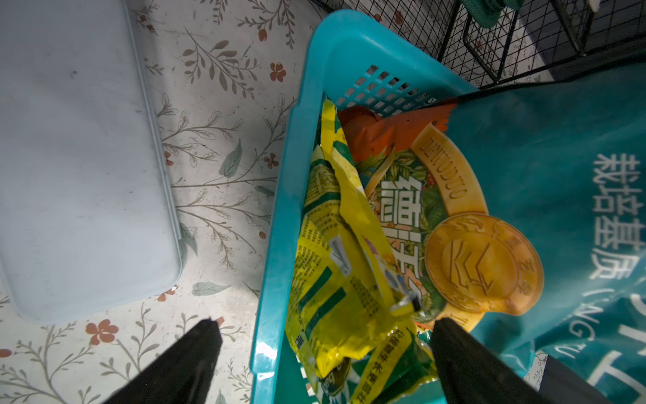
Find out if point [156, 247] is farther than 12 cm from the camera yes
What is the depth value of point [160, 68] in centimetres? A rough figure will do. 18
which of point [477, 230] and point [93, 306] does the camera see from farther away point [93, 306]
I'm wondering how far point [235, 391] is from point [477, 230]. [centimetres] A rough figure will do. 26
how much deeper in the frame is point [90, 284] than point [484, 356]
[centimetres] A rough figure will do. 8
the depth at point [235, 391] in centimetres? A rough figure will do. 22
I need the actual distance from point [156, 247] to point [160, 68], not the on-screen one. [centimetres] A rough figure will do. 13
